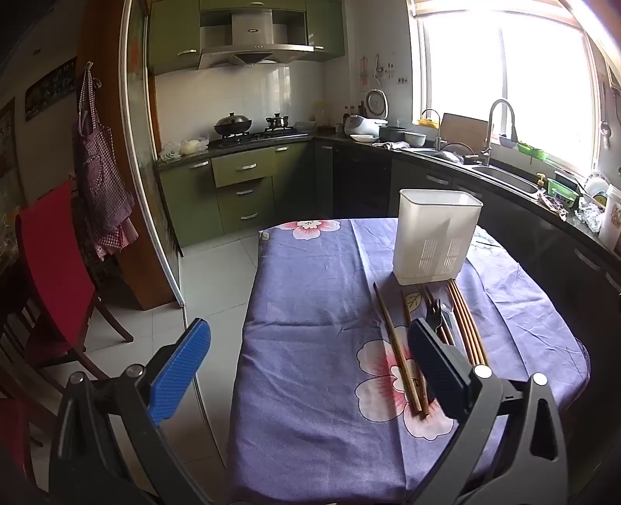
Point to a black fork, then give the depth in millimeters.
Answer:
[434,313], 331 millimeters

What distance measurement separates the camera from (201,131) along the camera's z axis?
1809 mm

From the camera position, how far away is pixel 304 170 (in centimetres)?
192.9

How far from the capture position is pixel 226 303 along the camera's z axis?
1.372 meters

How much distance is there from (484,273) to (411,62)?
175.5 cm

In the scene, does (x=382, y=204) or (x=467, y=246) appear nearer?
(x=467, y=246)

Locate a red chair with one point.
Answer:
(54, 272)

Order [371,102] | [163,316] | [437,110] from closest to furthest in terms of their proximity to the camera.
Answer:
[163,316], [437,110], [371,102]

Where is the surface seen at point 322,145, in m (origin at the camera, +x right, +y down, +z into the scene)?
(0.111, -0.860, 1.734)

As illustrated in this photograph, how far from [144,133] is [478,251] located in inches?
72.48

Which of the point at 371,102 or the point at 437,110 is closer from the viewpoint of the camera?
the point at 437,110

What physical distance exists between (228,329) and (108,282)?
1364 mm

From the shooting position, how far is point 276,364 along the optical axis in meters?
0.286

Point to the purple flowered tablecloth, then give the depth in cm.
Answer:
[311,311], 36.3 cm

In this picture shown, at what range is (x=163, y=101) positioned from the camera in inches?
58.67

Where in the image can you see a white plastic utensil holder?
(436,235)

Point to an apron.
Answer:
[101,171]

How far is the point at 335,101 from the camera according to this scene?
6.790 feet

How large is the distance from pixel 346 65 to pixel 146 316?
265.7 centimetres

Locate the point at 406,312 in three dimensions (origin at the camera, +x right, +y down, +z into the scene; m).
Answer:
(0.153, 0.090, 0.345)

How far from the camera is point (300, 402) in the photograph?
24.0cm

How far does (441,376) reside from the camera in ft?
0.235
